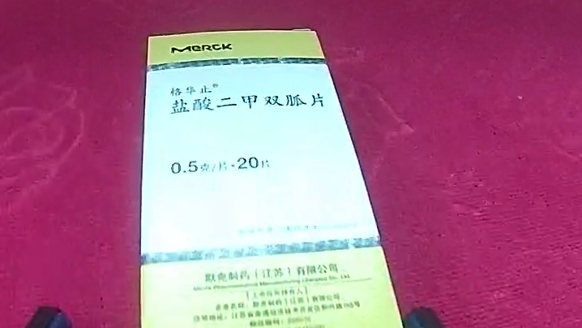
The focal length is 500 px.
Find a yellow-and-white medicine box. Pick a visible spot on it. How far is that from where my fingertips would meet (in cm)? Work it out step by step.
Where the fingertips would meet: pixel (240, 317), depth ~ 12.9 cm
Yellow-and-white medicine box: pixel (260, 228), depth ~ 11.2 cm
Ahead = object depth - fingertip depth = 11.2 - 12.9 = -1.7 cm
Right of the fingertips ~ 0.4 cm
Down from the fingertips ~ -2.6 cm
Straight-line distance = sqrt(ahead**2 + right**2 + down**2) = sqrt((-1.7)**2 + 0.4**2 + (-2.6)**2) = 3.1 cm
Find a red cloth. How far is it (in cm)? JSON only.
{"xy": [527, 278], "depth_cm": 13.2}
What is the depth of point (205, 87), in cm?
14.1
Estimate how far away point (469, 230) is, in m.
0.143
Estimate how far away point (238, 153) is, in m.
0.126
